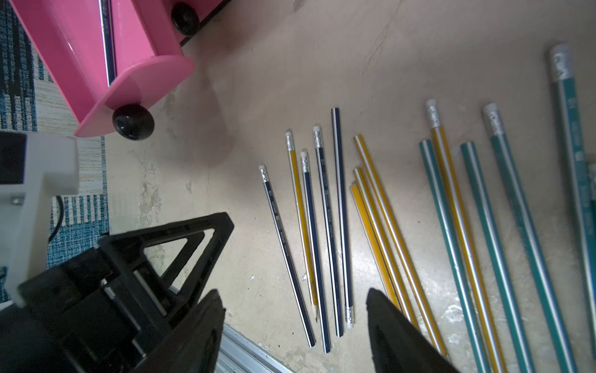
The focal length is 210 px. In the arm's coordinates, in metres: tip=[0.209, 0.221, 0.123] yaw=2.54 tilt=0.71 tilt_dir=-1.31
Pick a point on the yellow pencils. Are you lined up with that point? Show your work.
Yellow pencils: pixel (377, 219)
Going straight down, the gripper lands at: (363, 243)
Gap right in the picture: about 0.013 m
Gap up in the picture: about 0.021 m
Picture right, in the arm's axes = (cos(yaw), sin(yaw)) = (cos(2.54), sin(2.54)) = (-0.824, 0.566)
Picture up, in the arm's axes = (-sin(yaw), cos(yaw)) = (-0.566, -0.824)
Move = gap right * picture right + gap up * picture up = 0.013 * (-0.824, 0.566) + 0.021 * (-0.566, -0.824) = (-0.023, -0.010) m
New position = tip + move = (0.209, 0.221) + (-0.023, -0.010) = (0.186, 0.211) m
Length of the move = sqrt((-0.023)^2 + (-0.010)^2) = 0.025 m
Lined up (within 0.02 m)? 0.025 >= 0.02, so no
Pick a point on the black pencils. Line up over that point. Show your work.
Black pencils: pixel (328, 226)
Going straight down, the gripper lands at: (363, 243)
Gap right in the picture: about -0.030 m
Gap up in the picture: about 0.011 m
Picture right, in the arm's axes = (cos(yaw), sin(yaw)) = (cos(2.54), sin(2.54)) = (-0.824, 0.566)
Picture up, in the arm's axes = (-sin(yaw), cos(yaw)) = (-0.566, -0.824)
Move = gap right * picture right + gap up * picture up = -0.030 * (-0.824, 0.566) + 0.011 * (-0.566, -0.824) = (0.018, -0.026) m
New position = tip + move = (0.209, 0.221) + (0.018, -0.026) = (0.227, 0.195) m
Length of the move = sqrt(0.018^2 + (-0.026)^2) = 0.032 m
Lined up before moving (within 0.02 m)? 0.032 >= 0.02, so no
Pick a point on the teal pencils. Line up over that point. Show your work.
Teal pencils: pixel (486, 225)
Going straight down, the gripper lands at: (363, 243)
Gap right in the picture: about 0.081 m
Gap up in the picture: about 0.025 m
Picture right, in the arm's axes = (cos(yaw), sin(yaw)) = (cos(2.54), sin(2.54)) = (-0.824, 0.566)
Picture up, in the arm's axes = (-sin(yaw), cos(yaw)) = (-0.566, -0.824)
Move = gap right * picture right + gap up * picture up = 0.081 * (-0.824, 0.566) + 0.025 * (-0.566, -0.824) = (-0.081, 0.025) m
New position = tip + move = (0.209, 0.221) + (-0.081, 0.025) = (0.128, 0.246) m
Length of the move = sqrt((-0.081)^2 + 0.025^2) = 0.085 m
Lined up before moving (within 0.02 m)? 0.085 >= 0.02, so no
